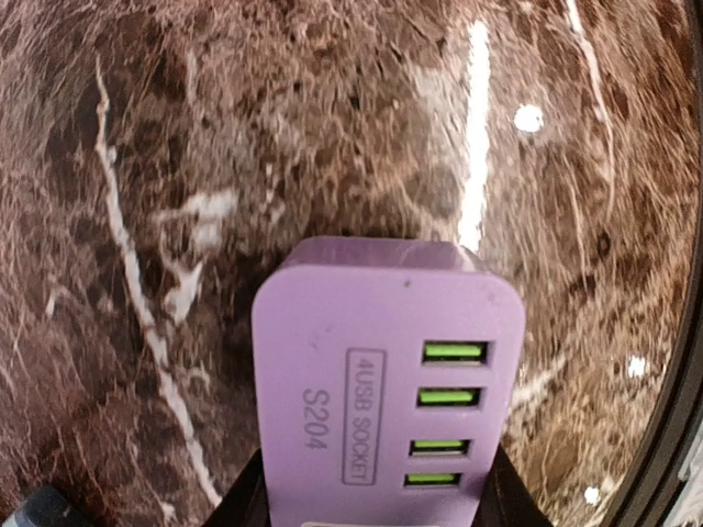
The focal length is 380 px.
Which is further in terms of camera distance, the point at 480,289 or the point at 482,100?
the point at 482,100

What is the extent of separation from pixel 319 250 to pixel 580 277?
0.097 m

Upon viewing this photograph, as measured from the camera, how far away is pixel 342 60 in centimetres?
10.0

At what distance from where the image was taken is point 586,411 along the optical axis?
12.4 centimetres

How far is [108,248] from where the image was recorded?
0.345 feet

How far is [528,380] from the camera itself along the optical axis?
12.0 cm

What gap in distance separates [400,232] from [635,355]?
117 millimetres

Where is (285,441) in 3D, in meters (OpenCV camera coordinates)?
(-0.012, 0.037, 0.072)

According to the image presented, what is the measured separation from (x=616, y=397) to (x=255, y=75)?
0.184 meters

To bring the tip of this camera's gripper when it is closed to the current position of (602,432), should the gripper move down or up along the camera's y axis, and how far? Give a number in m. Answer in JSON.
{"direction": "down", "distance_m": 0.019}

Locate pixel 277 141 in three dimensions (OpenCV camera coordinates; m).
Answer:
(-0.019, -0.036, 0.103)

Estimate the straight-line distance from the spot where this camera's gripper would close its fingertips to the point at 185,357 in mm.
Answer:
62

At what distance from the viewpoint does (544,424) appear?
0.123m

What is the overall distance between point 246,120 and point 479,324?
0.273 ft

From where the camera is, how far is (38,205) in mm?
101

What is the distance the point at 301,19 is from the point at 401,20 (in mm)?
31

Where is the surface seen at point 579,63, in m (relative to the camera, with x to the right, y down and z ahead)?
(0.084, -0.072, 0.102)

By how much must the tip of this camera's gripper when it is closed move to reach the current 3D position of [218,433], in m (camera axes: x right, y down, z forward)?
(-0.046, 0.004, 0.025)

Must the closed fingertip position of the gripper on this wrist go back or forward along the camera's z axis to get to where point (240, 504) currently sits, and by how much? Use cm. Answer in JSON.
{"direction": "back", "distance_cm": 2.3}

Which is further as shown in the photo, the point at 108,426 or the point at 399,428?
the point at 108,426

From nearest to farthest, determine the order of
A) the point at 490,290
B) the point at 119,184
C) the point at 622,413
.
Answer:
the point at 490,290
the point at 119,184
the point at 622,413

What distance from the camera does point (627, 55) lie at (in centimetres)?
10.2

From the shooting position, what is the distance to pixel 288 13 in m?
0.097

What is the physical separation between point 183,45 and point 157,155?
1.42 inches

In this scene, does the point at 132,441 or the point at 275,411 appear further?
the point at 132,441

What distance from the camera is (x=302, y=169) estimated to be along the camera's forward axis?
105 mm

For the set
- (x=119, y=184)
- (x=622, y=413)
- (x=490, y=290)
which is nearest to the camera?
(x=490, y=290)
